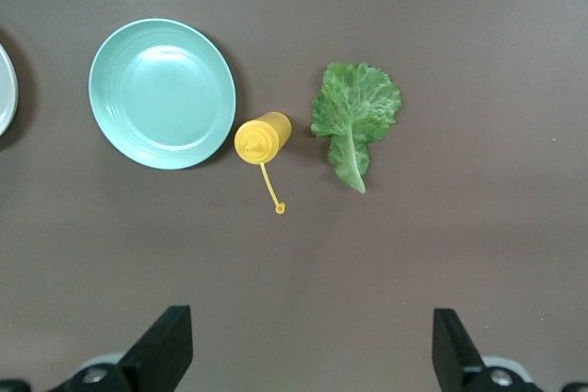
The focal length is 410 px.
If the yellow squeeze bottle at pixel (261,136) is the target, is a leftward correction in the camera view the wrong move?
Answer:
No.
If the yellow squeeze bottle at pixel (261,136) were knocked directly away from the green lettuce leaf at pixel (356,104), would it slide toward the right or left edge of the picture?
Answer:
Left.
